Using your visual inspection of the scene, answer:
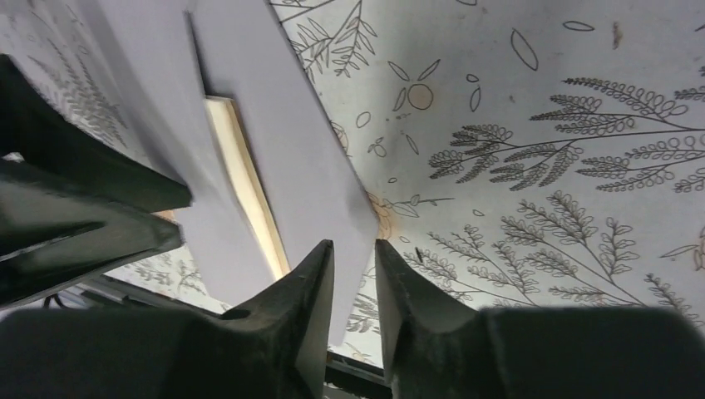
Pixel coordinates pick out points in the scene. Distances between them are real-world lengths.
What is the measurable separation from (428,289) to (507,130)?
0.06 meters

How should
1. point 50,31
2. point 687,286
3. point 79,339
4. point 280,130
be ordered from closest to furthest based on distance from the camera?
point 79,339, point 687,286, point 280,130, point 50,31

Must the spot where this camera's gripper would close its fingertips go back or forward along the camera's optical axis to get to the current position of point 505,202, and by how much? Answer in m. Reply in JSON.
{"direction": "back", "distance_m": 0.021}

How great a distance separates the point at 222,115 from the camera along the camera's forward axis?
16.9 centimetres

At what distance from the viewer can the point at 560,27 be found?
9.5 cm

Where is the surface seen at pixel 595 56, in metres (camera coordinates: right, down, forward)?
(0.064, -0.039, 0.094)

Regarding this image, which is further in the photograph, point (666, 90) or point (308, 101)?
point (308, 101)

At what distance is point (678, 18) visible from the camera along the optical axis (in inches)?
3.29

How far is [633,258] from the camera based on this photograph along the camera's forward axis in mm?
116

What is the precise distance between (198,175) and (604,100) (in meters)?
0.20

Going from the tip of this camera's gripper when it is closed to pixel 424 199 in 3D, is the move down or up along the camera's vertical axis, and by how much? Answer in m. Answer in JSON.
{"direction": "up", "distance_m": 0.020}

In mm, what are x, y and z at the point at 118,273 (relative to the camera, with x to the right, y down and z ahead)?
(-272, 81, 409)

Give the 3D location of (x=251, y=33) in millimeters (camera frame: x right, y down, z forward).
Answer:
(-42, -69, 144)

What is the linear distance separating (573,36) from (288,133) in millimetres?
112

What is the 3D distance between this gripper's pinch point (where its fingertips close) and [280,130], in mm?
63

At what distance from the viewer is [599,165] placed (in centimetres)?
10.7

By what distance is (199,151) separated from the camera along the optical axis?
7.86 inches

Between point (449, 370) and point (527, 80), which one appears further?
point (527, 80)

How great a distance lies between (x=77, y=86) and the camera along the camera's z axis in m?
0.24

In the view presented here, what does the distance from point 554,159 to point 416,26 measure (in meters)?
0.06

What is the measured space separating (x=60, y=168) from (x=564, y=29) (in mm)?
250

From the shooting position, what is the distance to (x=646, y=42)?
88 mm

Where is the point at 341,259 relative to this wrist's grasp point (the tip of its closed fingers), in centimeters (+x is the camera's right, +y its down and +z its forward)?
(-0.7, 1.1, 4.0)

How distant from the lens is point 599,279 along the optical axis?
0.411 feet

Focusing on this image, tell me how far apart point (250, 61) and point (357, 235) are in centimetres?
9.1

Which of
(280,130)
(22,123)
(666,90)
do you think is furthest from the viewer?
(22,123)

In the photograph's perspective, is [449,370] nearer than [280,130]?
Yes
